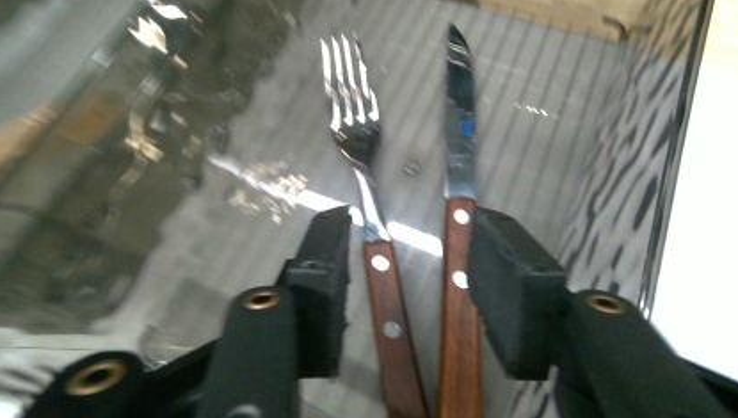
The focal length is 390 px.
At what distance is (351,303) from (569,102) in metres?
0.15

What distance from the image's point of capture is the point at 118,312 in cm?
17.3

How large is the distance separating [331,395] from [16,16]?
0.28 meters

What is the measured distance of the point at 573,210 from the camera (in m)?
0.17

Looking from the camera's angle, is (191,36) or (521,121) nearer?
(521,121)

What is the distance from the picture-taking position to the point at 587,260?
130 millimetres

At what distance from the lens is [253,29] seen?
228mm

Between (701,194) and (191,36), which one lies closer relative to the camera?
(701,194)

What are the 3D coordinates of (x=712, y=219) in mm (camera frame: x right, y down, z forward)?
(151, 5, 168)

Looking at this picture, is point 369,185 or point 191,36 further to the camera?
point 191,36

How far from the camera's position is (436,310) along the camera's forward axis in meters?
0.16

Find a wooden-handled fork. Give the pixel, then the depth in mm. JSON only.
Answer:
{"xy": [369, 216], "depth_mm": 178}

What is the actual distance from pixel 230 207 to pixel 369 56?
0.11 m

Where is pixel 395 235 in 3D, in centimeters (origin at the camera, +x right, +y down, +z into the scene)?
(1.2, 1.2, 17.6)

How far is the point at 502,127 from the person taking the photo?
0.19 metres

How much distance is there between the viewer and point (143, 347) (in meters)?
0.17

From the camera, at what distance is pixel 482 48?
211 millimetres

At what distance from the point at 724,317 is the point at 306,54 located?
0.23 metres
